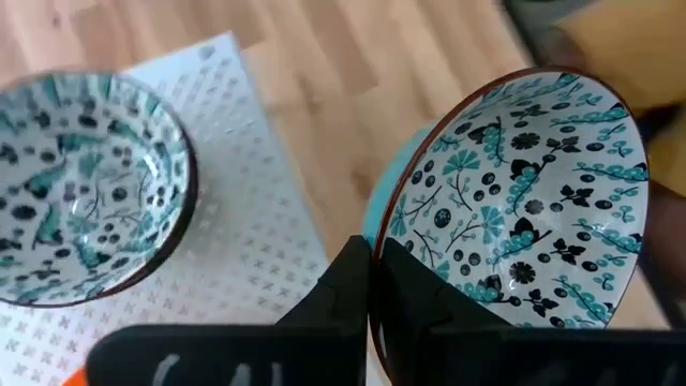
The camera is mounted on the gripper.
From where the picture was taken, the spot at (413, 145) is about 11 centimetres away.
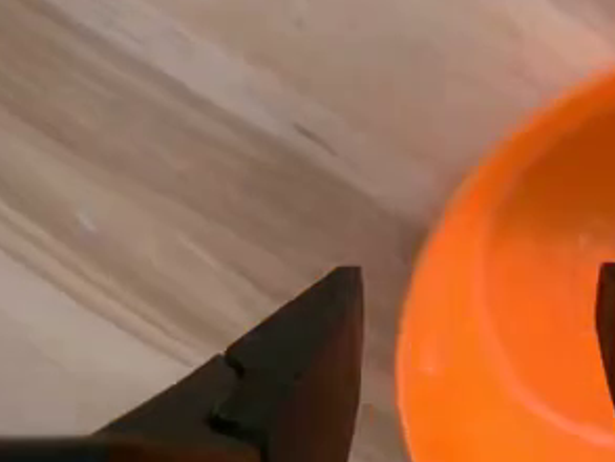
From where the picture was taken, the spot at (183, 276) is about 18 centimetres away.
